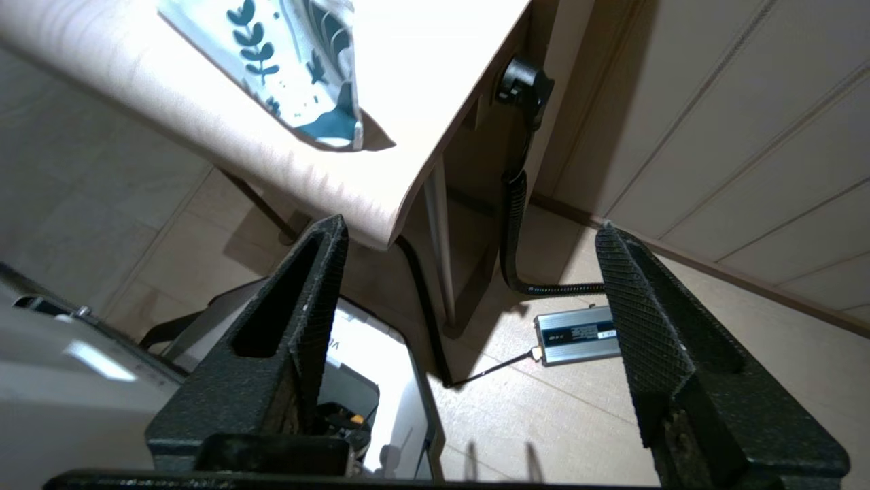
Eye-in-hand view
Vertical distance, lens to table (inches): 9
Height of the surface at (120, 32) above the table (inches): 0
